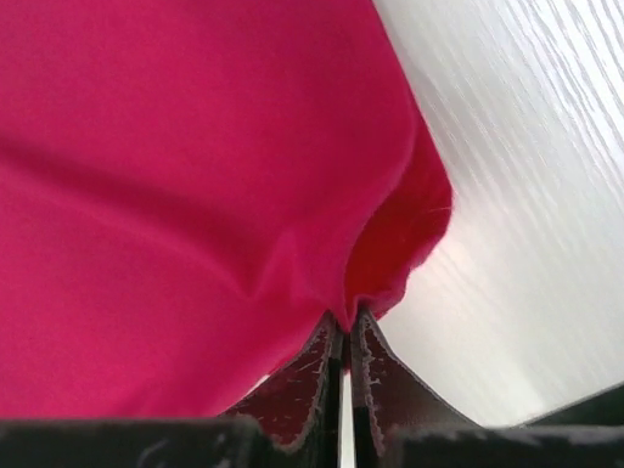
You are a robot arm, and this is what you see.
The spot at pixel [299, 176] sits 20.0 cm from the camera.
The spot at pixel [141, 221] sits 22.4 cm from the camera.
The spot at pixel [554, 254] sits 19.2 cm from the camera.
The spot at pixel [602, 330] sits 19.9 cm from the camera.
